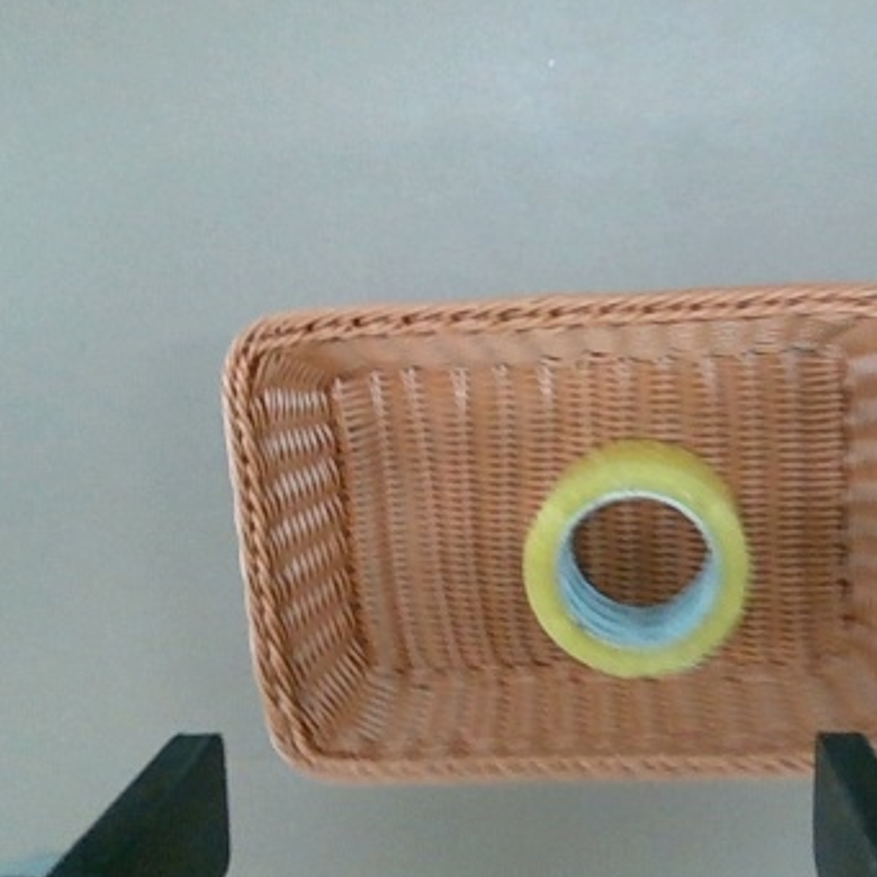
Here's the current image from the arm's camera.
sideways move to the basket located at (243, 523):
Left 16.0 centimeters
the tape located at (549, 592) along-axis offset from the jaw tips:
32.7 centimeters
the basket approach-axis distance ahead of gripper:
32.4 centimeters
